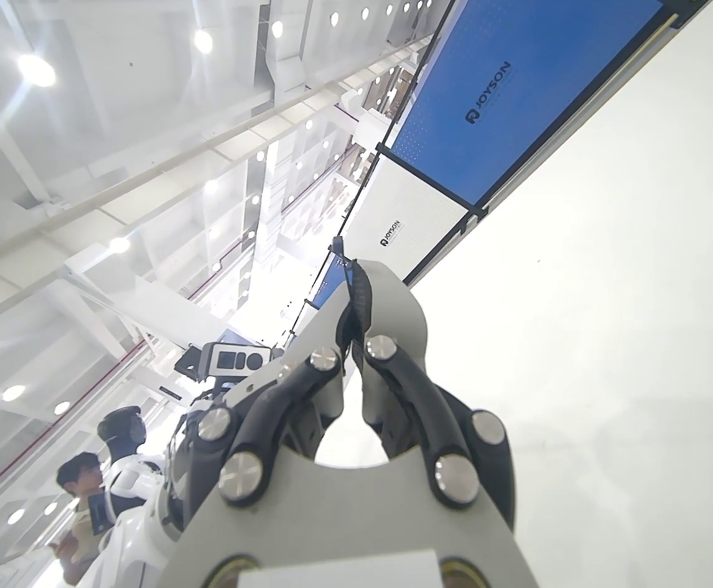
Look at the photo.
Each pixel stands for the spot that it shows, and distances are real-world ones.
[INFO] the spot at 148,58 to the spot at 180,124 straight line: 71 cm.
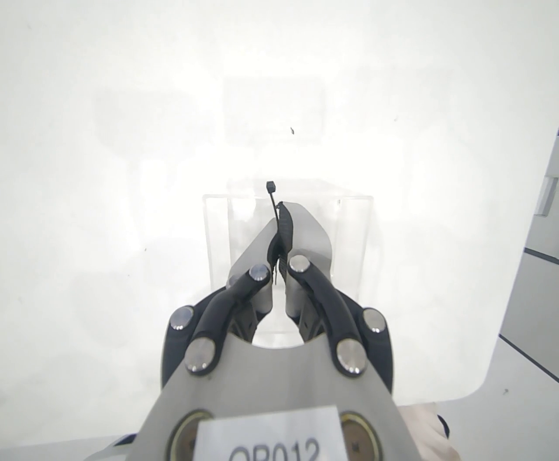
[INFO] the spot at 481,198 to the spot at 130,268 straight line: 29 cm.
